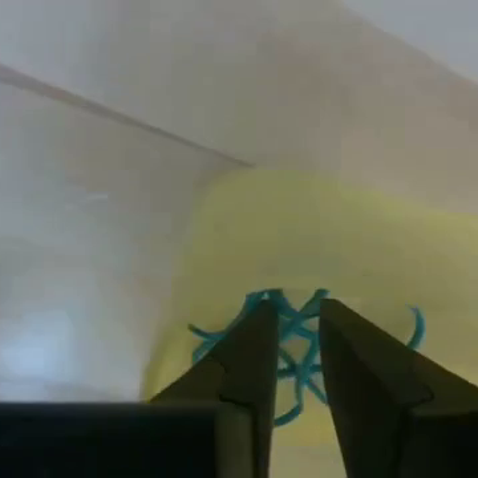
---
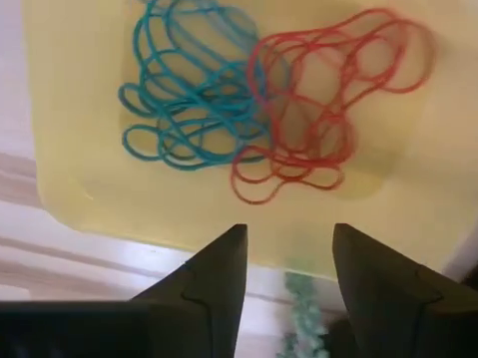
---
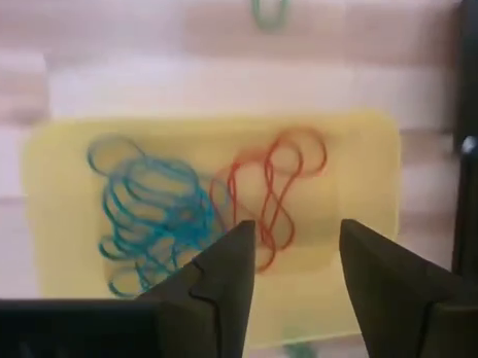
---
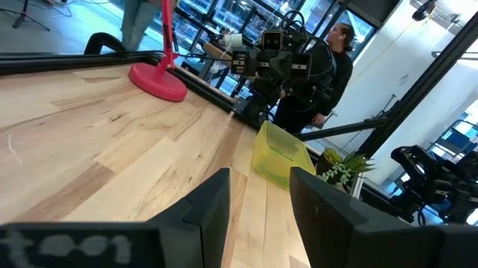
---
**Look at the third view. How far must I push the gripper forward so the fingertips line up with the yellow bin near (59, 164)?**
10.4 centimetres

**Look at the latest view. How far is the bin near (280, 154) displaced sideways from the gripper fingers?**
6.9 centimetres right

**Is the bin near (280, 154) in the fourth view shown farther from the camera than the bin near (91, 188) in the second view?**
Yep

